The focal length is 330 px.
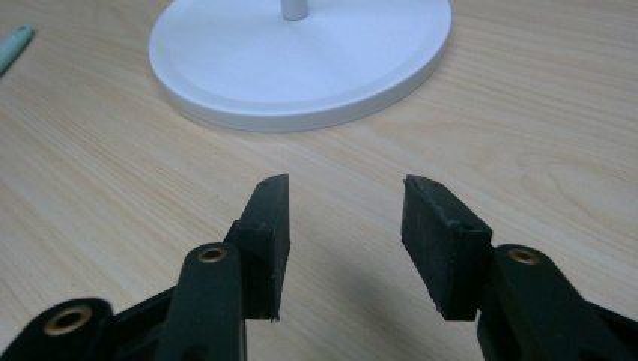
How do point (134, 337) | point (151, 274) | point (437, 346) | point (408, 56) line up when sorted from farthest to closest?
point (408, 56) → point (151, 274) → point (437, 346) → point (134, 337)

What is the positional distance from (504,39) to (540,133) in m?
0.08

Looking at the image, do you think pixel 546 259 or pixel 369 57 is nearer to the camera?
pixel 546 259

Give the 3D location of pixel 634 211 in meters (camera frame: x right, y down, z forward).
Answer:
(0.132, 0.013, 0.136)

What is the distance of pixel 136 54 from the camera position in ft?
0.79

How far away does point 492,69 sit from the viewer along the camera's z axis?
194mm

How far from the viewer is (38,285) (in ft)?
0.47

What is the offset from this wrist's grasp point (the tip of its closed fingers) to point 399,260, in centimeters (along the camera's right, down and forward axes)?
(2.4, 2.7, 2.1)

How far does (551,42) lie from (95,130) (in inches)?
11.35

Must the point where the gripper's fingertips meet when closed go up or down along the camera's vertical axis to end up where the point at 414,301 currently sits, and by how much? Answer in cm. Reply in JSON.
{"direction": "down", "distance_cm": 4.0}

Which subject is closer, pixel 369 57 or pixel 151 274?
pixel 151 274

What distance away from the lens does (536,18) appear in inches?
8.69

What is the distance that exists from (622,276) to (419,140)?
0.10 m

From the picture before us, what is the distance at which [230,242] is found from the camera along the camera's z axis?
0.08 metres

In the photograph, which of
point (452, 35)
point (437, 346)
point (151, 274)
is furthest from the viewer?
point (452, 35)

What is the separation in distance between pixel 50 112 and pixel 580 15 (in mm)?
356

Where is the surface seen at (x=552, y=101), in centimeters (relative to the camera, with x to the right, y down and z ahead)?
(12.7, -4.3, 17.6)

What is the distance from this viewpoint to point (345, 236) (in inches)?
5.59

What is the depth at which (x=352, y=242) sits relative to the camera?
0.460ft

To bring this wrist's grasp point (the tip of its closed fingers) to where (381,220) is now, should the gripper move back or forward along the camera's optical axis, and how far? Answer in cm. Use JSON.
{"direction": "forward", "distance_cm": 3.2}

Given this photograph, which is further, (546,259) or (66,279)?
(66,279)

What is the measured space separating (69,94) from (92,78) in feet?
0.06

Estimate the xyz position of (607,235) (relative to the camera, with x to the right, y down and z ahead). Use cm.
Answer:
(11.7, 2.2, 13.2)

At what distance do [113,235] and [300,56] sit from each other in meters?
0.14

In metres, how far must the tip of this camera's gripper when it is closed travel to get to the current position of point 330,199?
0.04

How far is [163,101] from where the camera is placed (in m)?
0.21

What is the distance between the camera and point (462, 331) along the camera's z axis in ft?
0.38
